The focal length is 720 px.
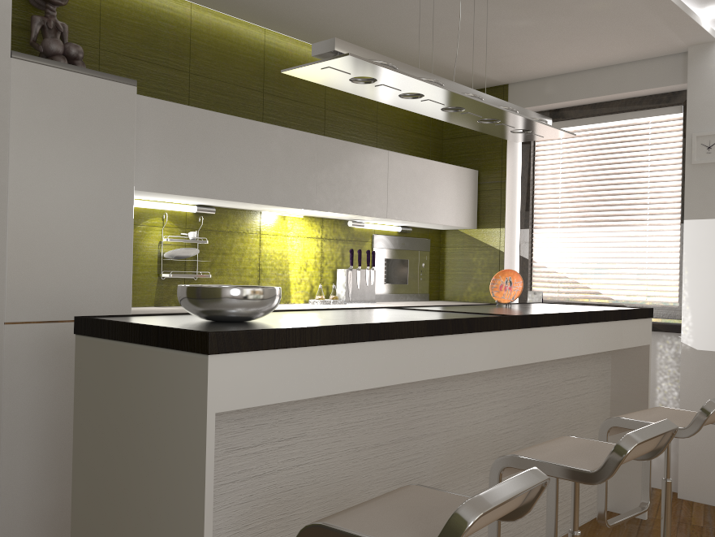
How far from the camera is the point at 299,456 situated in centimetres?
222

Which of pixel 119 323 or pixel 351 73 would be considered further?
pixel 351 73

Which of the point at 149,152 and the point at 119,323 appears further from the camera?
the point at 149,152

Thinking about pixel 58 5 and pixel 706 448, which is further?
pixel 706 448

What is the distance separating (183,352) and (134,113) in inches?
64.3

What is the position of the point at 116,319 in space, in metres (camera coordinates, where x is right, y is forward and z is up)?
(-0.71, 2.10, -0.15)

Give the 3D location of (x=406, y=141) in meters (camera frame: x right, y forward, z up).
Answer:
(0.35, 5.24, 0.92)

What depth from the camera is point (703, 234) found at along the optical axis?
4.24 m

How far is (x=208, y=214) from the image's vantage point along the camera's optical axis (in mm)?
3926

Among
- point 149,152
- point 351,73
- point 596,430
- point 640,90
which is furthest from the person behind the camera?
point 640,90

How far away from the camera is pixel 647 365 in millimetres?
3901

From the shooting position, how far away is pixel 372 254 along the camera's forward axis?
4.97 metres

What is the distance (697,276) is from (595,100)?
4.55ft

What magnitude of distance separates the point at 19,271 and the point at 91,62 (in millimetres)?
1217

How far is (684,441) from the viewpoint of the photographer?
14.1ft

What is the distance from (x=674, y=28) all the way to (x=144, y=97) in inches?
113

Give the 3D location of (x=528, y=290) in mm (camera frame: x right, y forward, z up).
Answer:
(1243, 5267, -159)

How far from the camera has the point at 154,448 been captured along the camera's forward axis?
6.06 ft

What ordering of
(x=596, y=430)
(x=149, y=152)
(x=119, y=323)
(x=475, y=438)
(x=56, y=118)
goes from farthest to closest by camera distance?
(x=596, y=430) > (x=149, y=152) > (x=475, y=438) > (x=56, y=118) > (x=119, y=323)

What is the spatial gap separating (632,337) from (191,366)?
267cm

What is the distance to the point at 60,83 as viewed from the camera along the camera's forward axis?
280 centimetres

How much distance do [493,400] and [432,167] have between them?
2.22 metres

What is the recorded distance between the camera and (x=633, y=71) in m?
4.64
